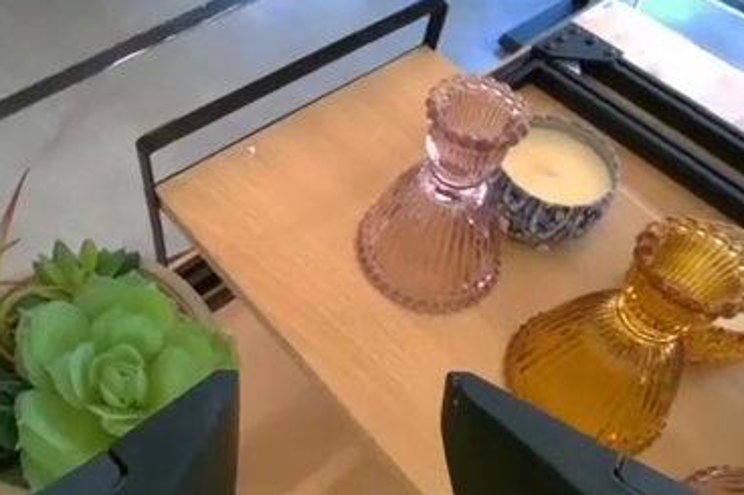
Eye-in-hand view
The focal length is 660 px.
> With the picture turned half a revolution, where would the gripper lie relative to the green succulent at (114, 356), left or right?
left
> Hand placement for shoving the green succulent away from the gripper: left or right side of it, from the camera's view?
right
